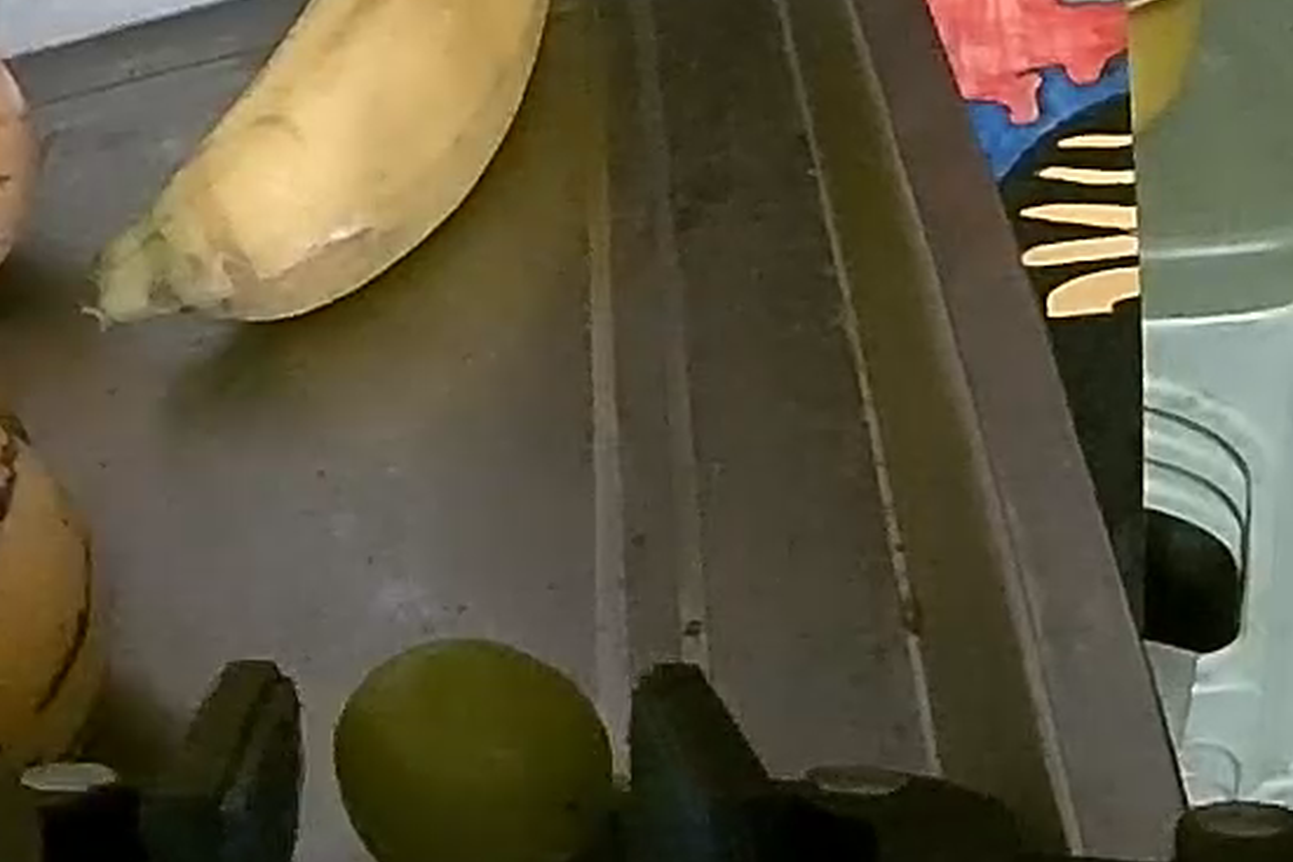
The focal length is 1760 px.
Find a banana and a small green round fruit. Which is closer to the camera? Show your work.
Banana: at (386, 104), depth: about 24.5 cm
Small green round fruit: at (475, 762), depth: about 15.7 cm
Depths: 15.7 < 24.5
Closer to the camera: small green round fruit
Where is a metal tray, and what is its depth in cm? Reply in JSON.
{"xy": [709, 391], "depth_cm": 21.6}
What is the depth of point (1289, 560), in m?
0.689
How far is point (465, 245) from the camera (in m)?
0.255
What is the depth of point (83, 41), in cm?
34.6
